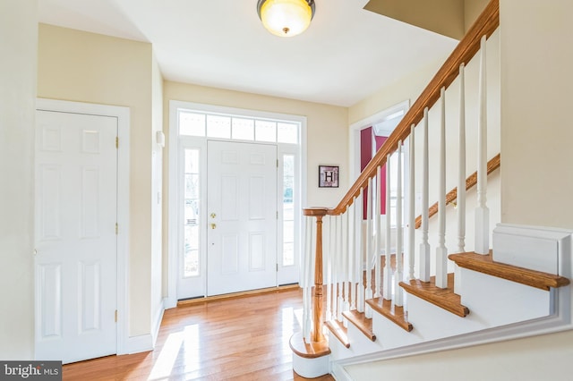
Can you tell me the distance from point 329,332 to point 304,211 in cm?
89

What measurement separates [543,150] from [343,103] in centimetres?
300

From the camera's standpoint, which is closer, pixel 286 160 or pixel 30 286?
pixel 30 286

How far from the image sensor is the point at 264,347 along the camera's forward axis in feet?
6.68

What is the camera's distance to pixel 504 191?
0.67m

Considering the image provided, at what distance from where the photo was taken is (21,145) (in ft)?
2.16

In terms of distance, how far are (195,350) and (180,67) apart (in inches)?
104

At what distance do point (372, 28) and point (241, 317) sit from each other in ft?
9.54

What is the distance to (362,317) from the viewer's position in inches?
56.6

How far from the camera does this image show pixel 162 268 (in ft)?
8.82

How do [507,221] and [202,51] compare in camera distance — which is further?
[202,51]

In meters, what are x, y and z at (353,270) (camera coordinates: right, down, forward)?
(0.43, 0.52, 1.55)

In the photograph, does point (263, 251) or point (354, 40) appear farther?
point (263, 251)

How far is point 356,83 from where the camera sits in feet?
9.04

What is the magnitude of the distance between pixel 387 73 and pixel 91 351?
3.66m

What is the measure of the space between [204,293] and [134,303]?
1.01 metres

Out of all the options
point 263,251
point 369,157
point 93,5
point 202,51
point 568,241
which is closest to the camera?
point 568,241

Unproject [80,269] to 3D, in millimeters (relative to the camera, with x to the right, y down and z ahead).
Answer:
(-1595, 613, 1846)

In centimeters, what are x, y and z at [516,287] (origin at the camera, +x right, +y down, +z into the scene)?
(60, 26, 63)

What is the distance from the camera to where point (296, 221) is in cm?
332

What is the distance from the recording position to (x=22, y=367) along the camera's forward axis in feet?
2.22

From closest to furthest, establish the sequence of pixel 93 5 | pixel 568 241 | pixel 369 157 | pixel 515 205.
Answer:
pixel 568 241
pixel 515 205
pixel 93 5
pixel 369 157

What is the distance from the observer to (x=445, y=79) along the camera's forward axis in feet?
2.88
